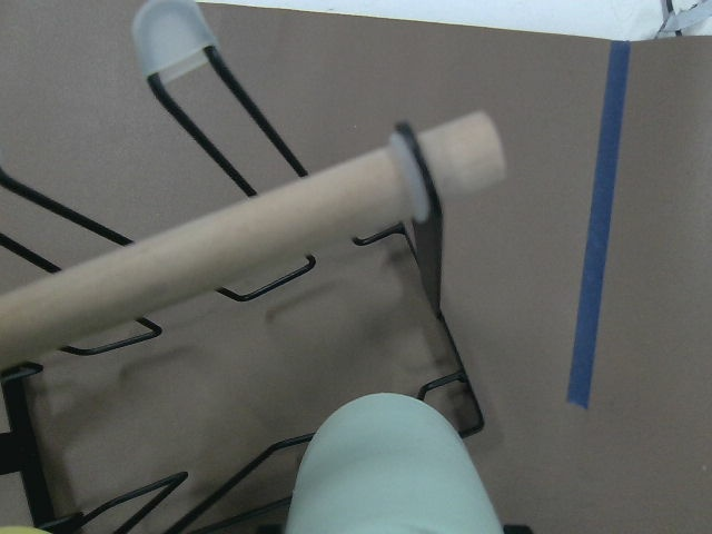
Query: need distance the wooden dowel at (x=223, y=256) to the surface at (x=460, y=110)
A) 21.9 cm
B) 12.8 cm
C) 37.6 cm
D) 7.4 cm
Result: A
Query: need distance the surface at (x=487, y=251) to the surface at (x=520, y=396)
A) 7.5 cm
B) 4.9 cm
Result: A
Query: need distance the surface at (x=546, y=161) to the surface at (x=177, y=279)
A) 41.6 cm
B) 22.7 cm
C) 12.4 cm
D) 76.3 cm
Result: B
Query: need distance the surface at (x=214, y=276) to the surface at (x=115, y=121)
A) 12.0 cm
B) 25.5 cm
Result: B
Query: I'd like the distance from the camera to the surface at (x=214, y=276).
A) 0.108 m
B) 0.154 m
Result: A
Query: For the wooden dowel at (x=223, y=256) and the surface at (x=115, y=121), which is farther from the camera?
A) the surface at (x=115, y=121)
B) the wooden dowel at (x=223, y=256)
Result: A
